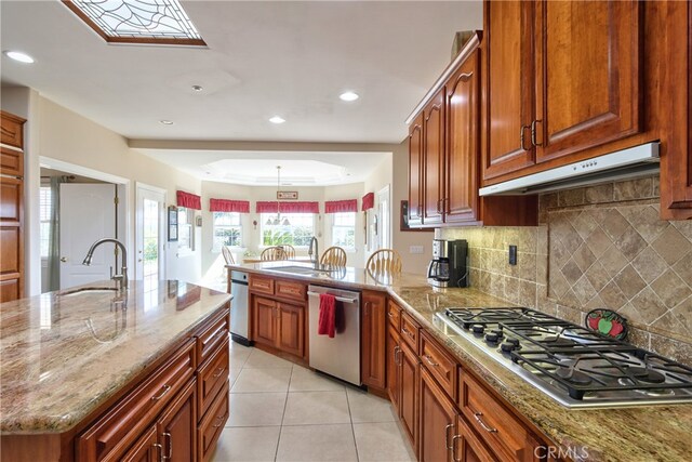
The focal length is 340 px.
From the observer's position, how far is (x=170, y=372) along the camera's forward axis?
1.28 metres

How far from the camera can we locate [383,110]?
145 inches

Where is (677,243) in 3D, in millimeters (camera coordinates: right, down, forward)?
(1022, 40, 1036)

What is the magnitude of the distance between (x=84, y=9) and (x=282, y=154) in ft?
10.3

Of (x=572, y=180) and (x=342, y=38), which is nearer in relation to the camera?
(x=572, y=180)

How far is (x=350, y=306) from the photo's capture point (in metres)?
2.66

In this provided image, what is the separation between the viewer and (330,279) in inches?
112

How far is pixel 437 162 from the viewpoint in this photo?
216cm

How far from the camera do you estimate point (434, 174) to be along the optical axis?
223 cm

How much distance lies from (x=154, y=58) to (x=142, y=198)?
3.18 metres

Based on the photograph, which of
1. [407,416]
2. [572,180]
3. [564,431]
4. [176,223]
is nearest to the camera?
[564,431]

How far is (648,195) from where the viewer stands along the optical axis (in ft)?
3.69

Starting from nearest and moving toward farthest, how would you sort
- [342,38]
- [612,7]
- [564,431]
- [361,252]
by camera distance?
[564,431] < [612,7] < [342,38] < [361,252]

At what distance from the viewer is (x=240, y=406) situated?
2.50 m

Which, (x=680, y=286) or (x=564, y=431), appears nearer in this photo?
(x=564, y=431)

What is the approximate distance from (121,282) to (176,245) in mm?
4613

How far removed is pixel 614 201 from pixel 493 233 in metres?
0.87

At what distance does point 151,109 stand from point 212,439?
3.39 meters

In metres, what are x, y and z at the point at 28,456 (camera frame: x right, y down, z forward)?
(-0.72, 0.51, 0.77)

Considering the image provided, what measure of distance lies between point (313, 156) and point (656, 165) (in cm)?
467

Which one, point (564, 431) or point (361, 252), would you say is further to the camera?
point (361, 252)

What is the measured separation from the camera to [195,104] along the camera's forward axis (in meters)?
3.50

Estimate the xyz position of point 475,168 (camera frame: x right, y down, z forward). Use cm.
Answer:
(64, -31, 167)
